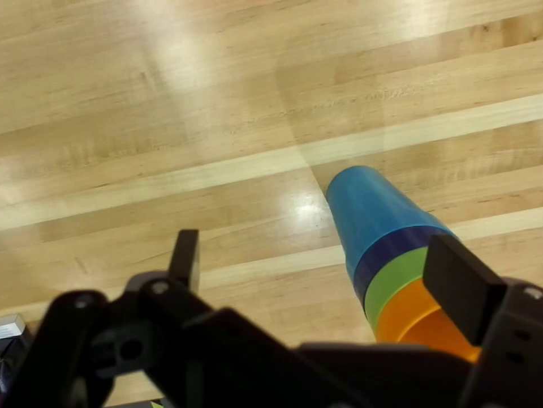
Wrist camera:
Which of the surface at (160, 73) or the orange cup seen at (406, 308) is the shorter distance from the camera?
The orange cup seen at (406, 308).
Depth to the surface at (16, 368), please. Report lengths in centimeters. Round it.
Roughly 48 cm.
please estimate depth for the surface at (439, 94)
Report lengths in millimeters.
Roughly 426 mm.
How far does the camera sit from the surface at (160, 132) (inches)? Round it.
Roughly 16 in.
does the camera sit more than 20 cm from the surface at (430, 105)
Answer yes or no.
Yes.
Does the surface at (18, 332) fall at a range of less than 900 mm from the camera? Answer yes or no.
Yes.
